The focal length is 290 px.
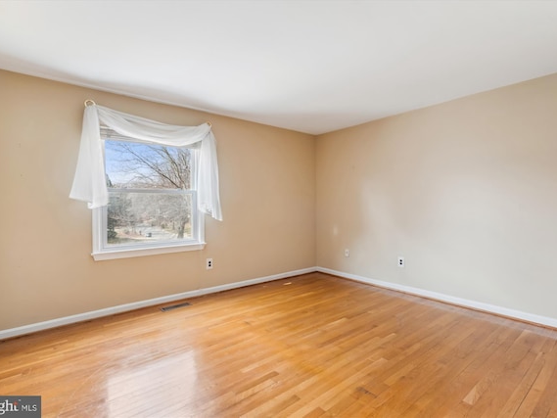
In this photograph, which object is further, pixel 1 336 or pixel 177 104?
pixel 177 104

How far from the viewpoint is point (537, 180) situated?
2698mm

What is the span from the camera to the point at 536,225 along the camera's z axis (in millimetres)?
2698

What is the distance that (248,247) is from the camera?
4.17 metres

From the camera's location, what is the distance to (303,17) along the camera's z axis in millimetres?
1845

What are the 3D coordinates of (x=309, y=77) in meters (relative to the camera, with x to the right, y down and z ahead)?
(0.30, -1.23, 2.73)

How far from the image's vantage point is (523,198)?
2780mm

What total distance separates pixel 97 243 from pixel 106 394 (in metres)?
1.63

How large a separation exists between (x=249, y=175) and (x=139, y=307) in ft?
6.97

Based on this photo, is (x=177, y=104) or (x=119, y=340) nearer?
(x=119, y=340)

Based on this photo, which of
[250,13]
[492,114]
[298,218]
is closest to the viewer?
[250,13]

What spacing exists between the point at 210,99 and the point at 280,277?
8.92 ft

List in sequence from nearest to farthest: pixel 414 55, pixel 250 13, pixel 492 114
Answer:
pixel 250 13 < pixel 414 55 < pixel 492 114

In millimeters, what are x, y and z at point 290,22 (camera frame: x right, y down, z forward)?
(78, -1217, 1896)

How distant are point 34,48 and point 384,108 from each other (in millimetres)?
3398

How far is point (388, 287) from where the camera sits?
12.8 feet

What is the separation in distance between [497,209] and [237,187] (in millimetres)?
3056

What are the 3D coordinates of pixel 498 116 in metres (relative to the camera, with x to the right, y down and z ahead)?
(2.27, -0.96, 2.93)

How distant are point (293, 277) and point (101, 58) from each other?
3.60m

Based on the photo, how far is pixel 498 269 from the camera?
295 cm

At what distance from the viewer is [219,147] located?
3.86 meters

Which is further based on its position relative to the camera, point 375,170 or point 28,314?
point 375,170

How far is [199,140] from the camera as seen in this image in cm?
358
